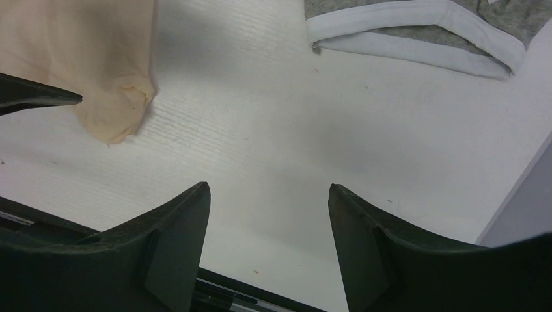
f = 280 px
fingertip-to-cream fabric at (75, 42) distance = 0.221 metres
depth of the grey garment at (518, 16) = 0.216 metres
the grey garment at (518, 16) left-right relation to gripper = right
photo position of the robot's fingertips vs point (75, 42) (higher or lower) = lower
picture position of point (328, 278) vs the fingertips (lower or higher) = lower
